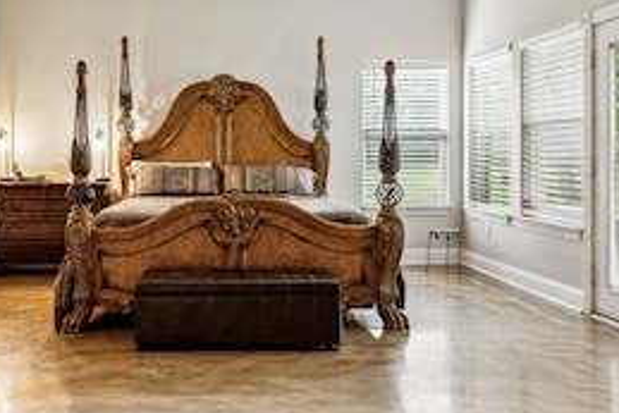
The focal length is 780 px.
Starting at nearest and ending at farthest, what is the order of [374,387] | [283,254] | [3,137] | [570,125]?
[374,387] < [283,254] < [570,125] < [3,137]

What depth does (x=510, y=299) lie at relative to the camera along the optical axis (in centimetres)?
598

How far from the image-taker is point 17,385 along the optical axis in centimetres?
357

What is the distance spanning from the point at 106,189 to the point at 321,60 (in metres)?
2.31

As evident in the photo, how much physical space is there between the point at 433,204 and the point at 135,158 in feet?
9.67

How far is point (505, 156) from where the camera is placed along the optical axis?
7027 millimetres

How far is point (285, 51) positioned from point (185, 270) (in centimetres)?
344

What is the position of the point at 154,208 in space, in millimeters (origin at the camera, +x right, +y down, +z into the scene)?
(-1050, 14, 5147)

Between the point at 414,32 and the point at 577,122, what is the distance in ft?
7.98

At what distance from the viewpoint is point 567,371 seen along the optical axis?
13.4 feet

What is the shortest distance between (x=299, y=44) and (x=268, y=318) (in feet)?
12.7

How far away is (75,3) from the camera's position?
714 centimetres

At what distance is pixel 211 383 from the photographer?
373 centimetres

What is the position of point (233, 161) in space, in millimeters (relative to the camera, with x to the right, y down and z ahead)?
(-719, -422, 7121)

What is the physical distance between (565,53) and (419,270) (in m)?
2.46

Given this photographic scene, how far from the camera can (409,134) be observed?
25.6 ft

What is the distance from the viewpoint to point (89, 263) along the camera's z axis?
4664 millimetres

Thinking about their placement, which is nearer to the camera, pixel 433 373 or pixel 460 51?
pixel 433 373

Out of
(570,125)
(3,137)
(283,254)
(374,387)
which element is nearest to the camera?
(374,387)

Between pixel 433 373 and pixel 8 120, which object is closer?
pixel 433 373

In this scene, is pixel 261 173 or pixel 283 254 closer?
pixel 283 254

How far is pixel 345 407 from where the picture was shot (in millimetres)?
3420

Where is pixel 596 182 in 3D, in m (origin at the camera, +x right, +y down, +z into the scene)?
(1.86, -0.17, 5.39)
